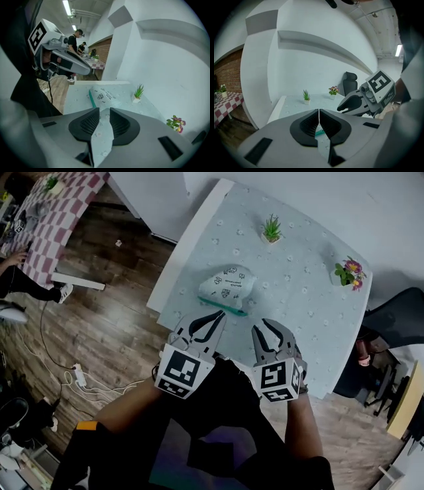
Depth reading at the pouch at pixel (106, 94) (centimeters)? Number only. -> 25.6
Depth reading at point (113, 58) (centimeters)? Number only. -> 67.4
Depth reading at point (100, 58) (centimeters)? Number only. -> 168.7
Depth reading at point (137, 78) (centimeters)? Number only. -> 55.0
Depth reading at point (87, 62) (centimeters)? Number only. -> 102.2
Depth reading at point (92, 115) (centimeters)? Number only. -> 8.0
